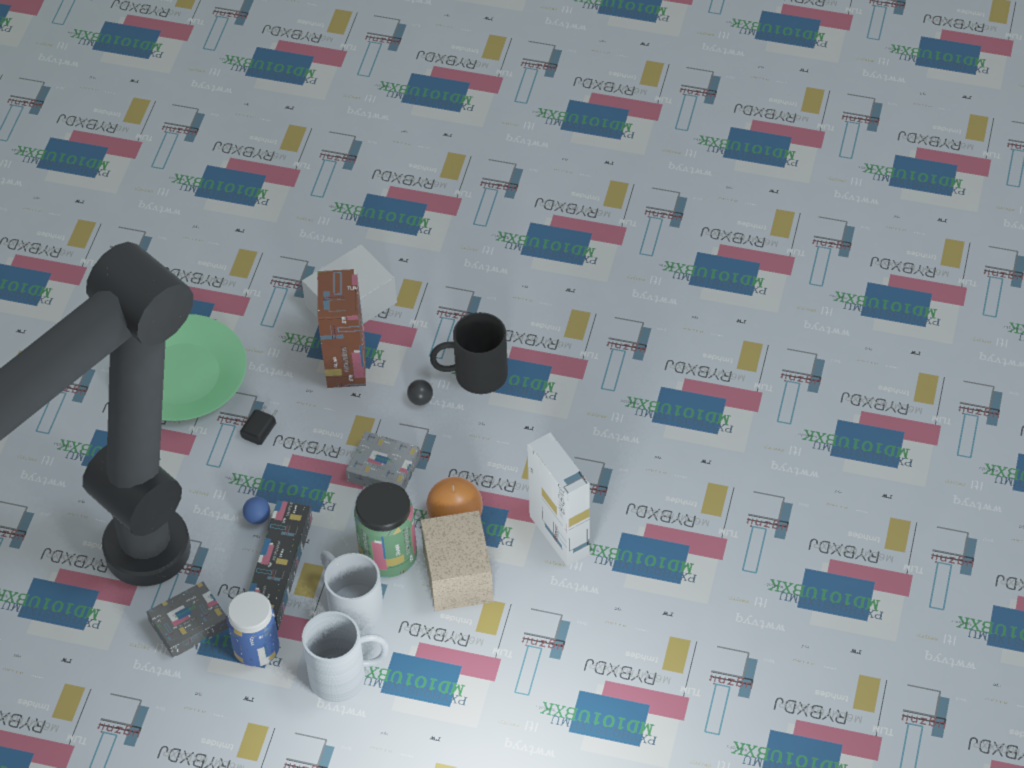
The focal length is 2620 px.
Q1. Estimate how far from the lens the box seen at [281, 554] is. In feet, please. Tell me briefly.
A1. I'd say 12.1 ft.

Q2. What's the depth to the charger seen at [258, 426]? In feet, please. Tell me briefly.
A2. Somewhere near 12.6 ft.

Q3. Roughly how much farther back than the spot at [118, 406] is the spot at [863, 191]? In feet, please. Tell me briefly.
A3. Just about 2.1 ft.

